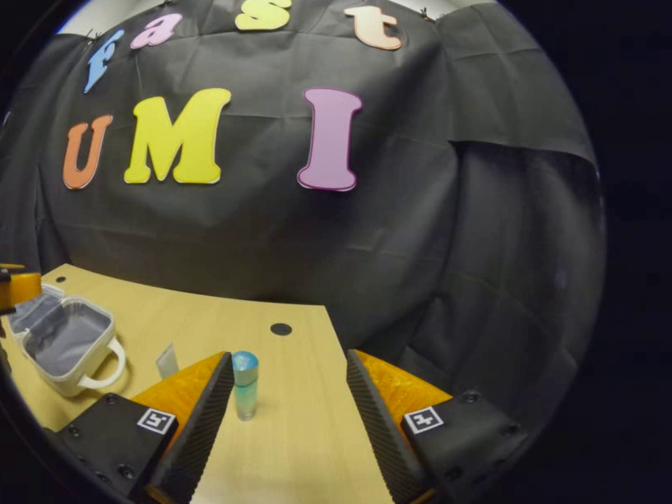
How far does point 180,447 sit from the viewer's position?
5.0cm

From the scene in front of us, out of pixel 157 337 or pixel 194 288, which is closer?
pixel 157 337

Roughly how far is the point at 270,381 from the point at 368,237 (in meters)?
0.517

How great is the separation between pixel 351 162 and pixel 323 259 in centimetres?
32.1

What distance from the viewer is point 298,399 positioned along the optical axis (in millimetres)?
423

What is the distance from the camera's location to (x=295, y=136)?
2.183ft

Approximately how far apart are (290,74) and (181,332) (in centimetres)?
84.4

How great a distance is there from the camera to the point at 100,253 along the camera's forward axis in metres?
0.650

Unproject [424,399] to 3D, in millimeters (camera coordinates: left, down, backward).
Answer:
(-40, 67, -92)

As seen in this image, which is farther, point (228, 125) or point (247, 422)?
point (228, 125)

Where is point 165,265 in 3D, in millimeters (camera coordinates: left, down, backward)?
(512, 43, -703)

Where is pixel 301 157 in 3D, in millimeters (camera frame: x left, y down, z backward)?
(83, -289, -683)

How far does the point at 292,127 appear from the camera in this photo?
0.657 metres

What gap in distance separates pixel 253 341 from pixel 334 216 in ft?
1.415

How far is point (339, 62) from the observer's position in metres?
0.624

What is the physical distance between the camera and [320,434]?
34.4 cm

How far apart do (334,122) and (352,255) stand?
43.1 cm

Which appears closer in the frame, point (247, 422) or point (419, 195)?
point (247, 422)

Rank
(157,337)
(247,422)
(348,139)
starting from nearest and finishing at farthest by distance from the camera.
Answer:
(247,422) < (157,337) < (348,139)

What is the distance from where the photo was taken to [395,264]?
826 millimetres

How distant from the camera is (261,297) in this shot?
783 mm

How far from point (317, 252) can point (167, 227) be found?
1.478ft

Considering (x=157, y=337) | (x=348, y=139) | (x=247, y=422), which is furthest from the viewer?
(x=348, y=139)
